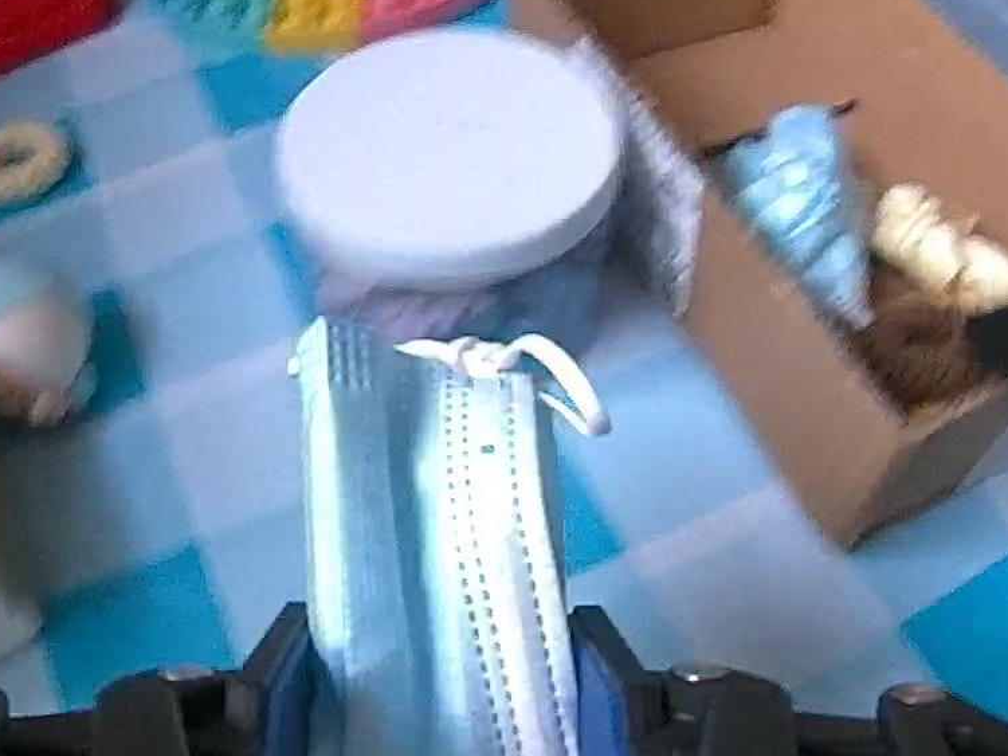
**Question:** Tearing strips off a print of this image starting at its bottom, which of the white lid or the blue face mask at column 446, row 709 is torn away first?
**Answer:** the blue face mask

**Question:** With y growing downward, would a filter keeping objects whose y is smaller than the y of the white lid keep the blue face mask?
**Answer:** no

